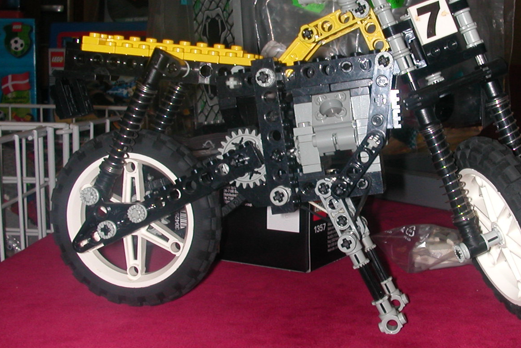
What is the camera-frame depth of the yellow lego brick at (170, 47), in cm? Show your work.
Edges: (81, 41), (261, 57)
Actual size across the line of sight ≈ 8.2 cm
Size in pixels = √((261 − 81)² + (57 − 41)²) = 181 px
Focal length ≈ 770 px
Depth = focal length × actual size / size in pixels = 770 × 8.2 / 181 = 34.9 cm
